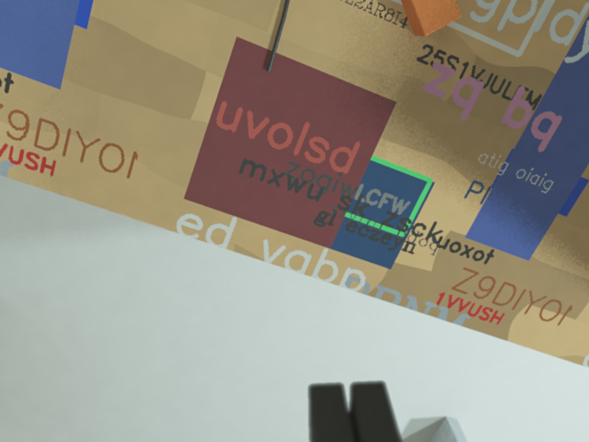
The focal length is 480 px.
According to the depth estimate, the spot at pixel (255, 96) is 35.0 cm from the camera.
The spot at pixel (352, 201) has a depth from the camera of 38.3 cm.
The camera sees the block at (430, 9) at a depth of 30.9 cm.
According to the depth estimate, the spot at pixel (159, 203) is 37.7 cm from the camera.
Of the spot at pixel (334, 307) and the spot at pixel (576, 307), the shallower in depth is the spot at pixel (576, 307).
